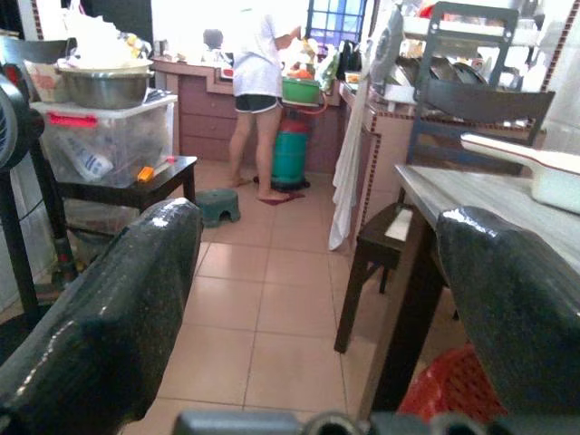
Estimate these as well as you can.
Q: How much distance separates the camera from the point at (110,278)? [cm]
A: About 6.2 cm.
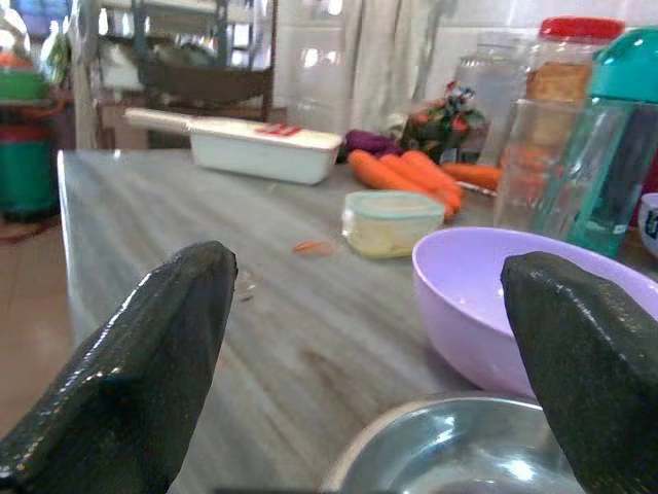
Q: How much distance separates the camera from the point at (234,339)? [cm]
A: About 25.5 cm.
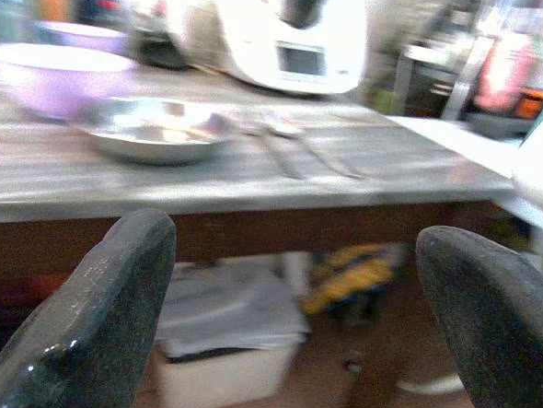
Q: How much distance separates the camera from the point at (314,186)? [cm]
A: About 38.8 cm.
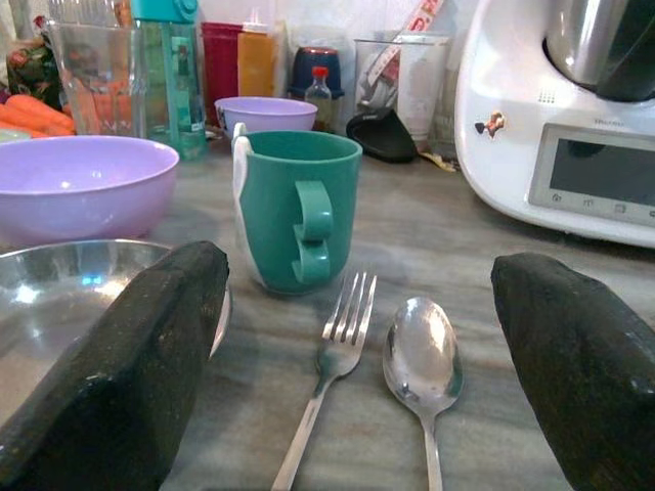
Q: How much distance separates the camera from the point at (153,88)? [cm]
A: About 46.8 cm.
